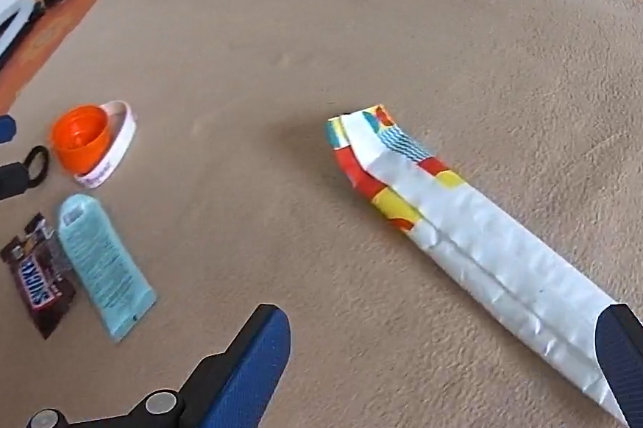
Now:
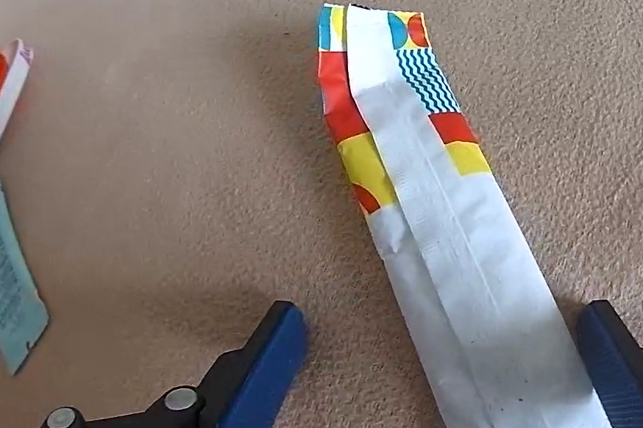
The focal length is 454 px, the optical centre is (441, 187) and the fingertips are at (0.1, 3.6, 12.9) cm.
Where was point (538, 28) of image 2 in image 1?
[500, 91]
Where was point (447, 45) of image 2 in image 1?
[439, 107]
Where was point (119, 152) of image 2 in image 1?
[208, 185]
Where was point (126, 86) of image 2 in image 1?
[211, 138]
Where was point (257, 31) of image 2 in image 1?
[310, 101]
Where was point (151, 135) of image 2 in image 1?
[235, 173]
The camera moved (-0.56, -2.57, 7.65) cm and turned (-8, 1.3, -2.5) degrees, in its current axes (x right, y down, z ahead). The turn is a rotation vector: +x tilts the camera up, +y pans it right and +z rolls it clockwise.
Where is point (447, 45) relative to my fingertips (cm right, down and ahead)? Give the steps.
Match in image 1: (439, 107)
Lens distortion: too large to triangulate
Estimated depth ≈ 15.2 cm
Right of the camera = (x - centre x) * depth / focal length = (447 - 441) * 15.2 / 454 = 0.2 cm
Down from the camera = (y - centre y) * depth / focal length = (45 - 187) * 15.2 / 454 = -4.8 cm
Offset = (right, down, depth) - fingertips = (0.2, -4.8, 15.2) - (0.1, 3.6, 12.9) = (0.1, -8.4, 2.3) cm
Would closing now pinch that exact spot? no
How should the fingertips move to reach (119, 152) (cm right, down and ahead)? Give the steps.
Match in image 1: (208, 185)
Lens distortion: too large to triangulate
Estimated depth ≈ 14.0 cm
Right of the camera ≈ -12.2 cm
Down from the camera ≈ -1.3 cm
Offset = (right, down, depth) - fingertips = (-12.2, -1.3, 14.0) - (0.1, 3.6, 12.9) = (-12.3, -4.9, 1.1) cm
Would closing now pinch that exact spot? no
